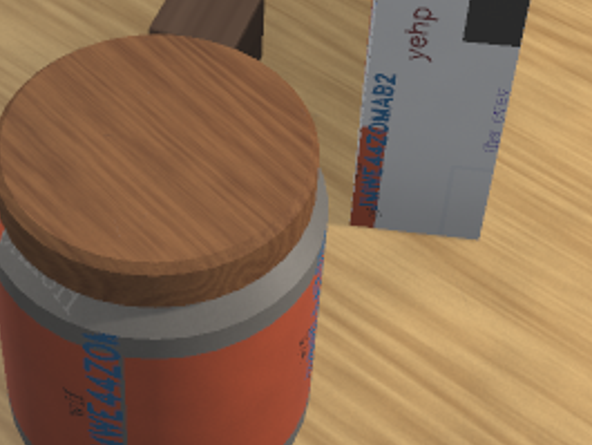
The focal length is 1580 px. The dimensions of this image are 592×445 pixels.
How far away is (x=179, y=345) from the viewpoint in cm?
34.6

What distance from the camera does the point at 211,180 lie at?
347 millimetres

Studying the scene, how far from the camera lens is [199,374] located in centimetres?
35.6

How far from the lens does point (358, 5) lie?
53.3 cm

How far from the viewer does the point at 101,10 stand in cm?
52.5

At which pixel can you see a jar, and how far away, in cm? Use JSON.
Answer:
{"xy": [157, 267], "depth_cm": 33.1}

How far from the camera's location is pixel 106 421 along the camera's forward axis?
370 mm
